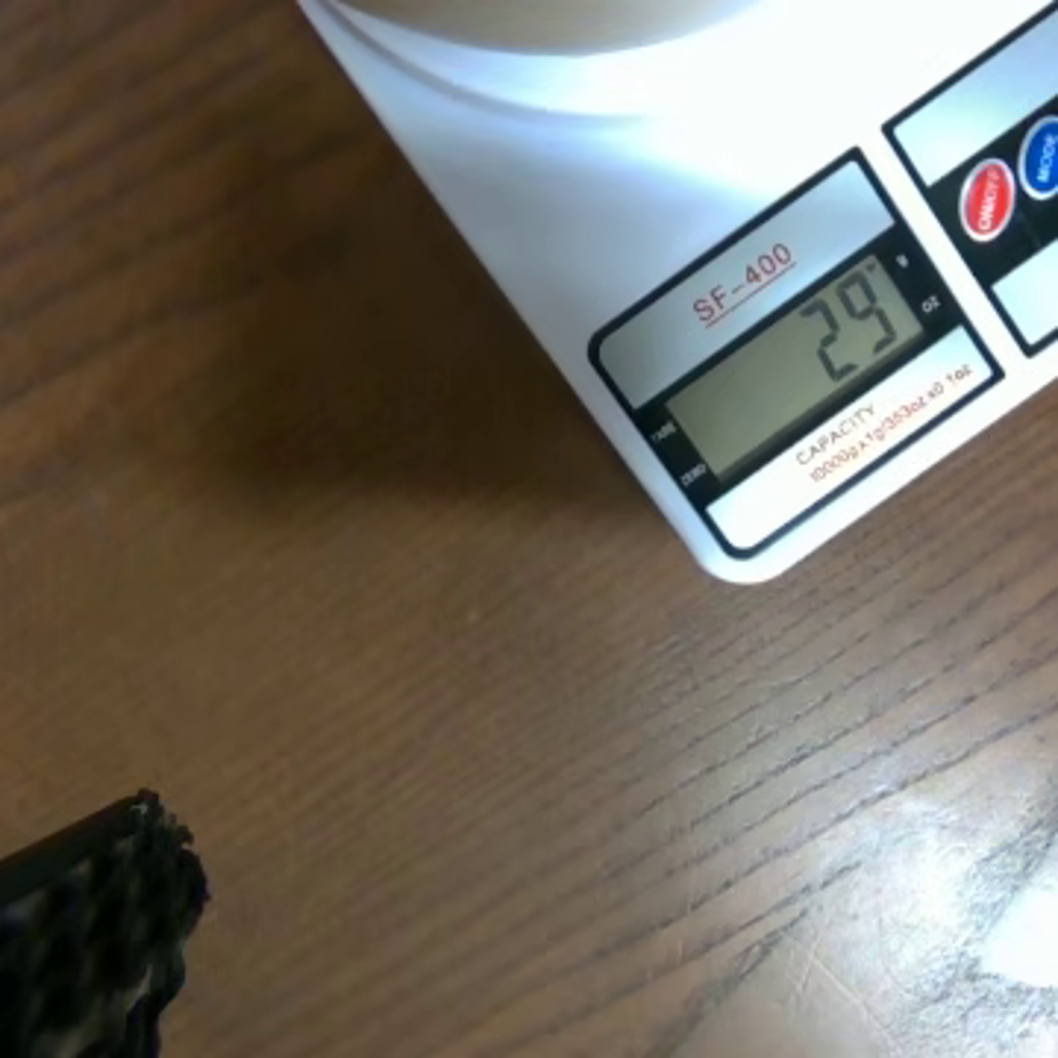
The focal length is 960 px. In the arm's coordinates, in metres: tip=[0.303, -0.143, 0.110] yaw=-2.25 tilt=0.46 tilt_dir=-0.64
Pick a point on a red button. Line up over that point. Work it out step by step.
Red button: at (988, 192)
Where the gripper would land: (653, 680)
Offset right in the image ≈ 0.066 m
Offset up in the image ≈ 0.102 m
Image right, in the arm's axes = (cos(yaw), sin(yaw)) = (cos(-2.25), sin(-2.25)) = (-0.628, -0.778)
Image up, in the arm's axes = (-sin(yaw), cos(yaw)) = (0.778, -0.628)
Move = offset right · image right + offset up · image up = 0.066 · (-0.628, -0.778) + 0.102 · (0.778, -0.628) = (0.038, -0.115) m
Target = tip + move = (0.303, -0.143) + (0.038, -0.115) = (0.341, -0.258) m
Distance to move = √(0.038² + (-0.115)²) = 0.121 m
Lined up already (within 0.02 m)? 0.121 ≥ 0.02, so no
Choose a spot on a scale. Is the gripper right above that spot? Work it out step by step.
Scale: at (821, 216)
Where the gripper would land: (653, 680)
Offset right in the image ≈ 0.032 m
Offset up in the image ≈ 0.097 m
Image right, in the arm's axes = (cos(yaw), sin(yaw)) = (cos(-2.25), sin(-2.25)) = (-0.628, -0.778)
Image up, in the arm's axes = (-sin(yaw), cos(yaw)) = (0.778, -0.628)
Move = offset right · image right + offset up · image up = 0.032 · (-0.628, -0.778) + 0.097 · (0.778, -0.628) = (0.055, -0.086) m
Target = tip + move = (0.303, -0.143) + (0.055, -0.086) = (0.358, -0.229) m
Distance to move = √(0.055² + (-0.086)²) = 0.102 m
Lined up (within 0.02 m)? 0.102 ≥ 0.02, so no
